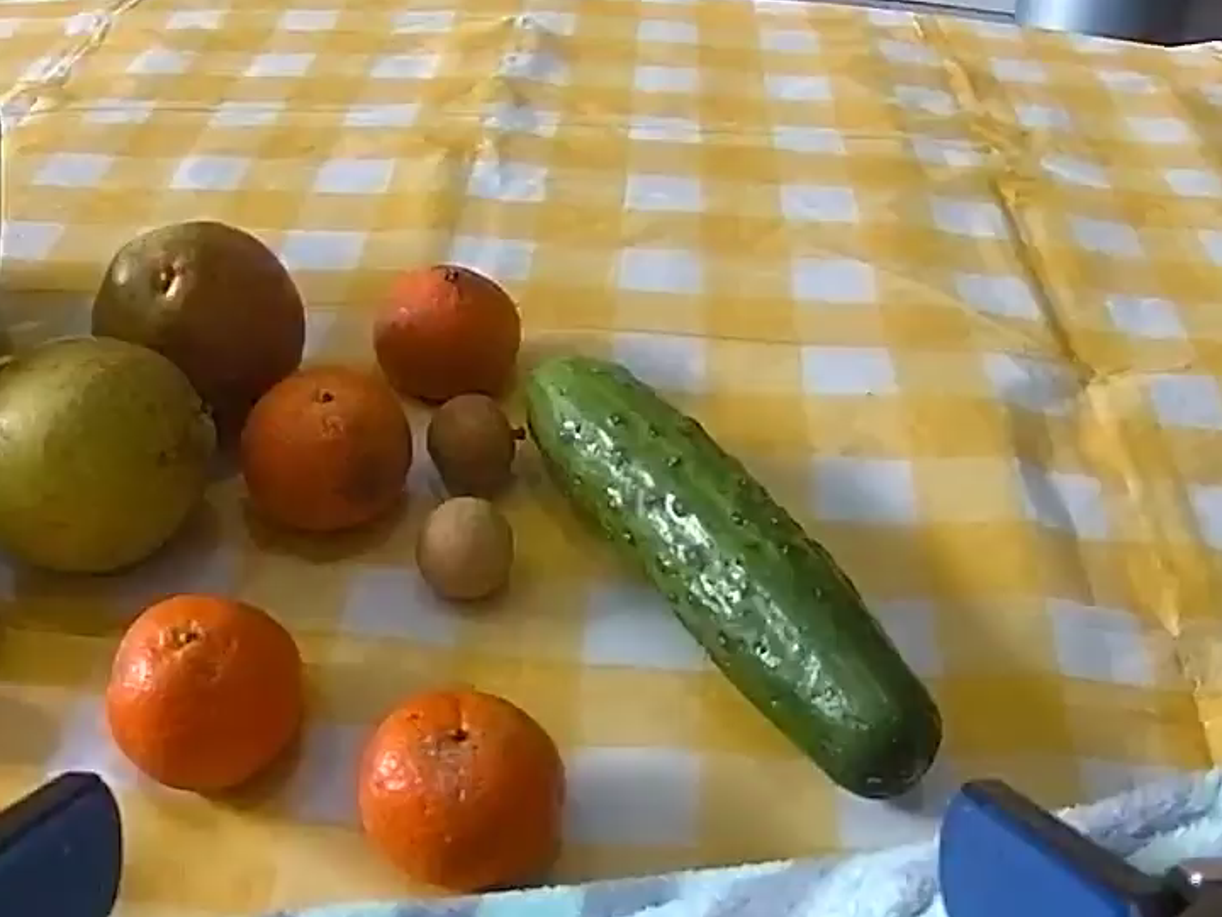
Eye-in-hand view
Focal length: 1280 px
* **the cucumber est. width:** 0.036 metres.
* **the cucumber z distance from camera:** 0.300 metres.
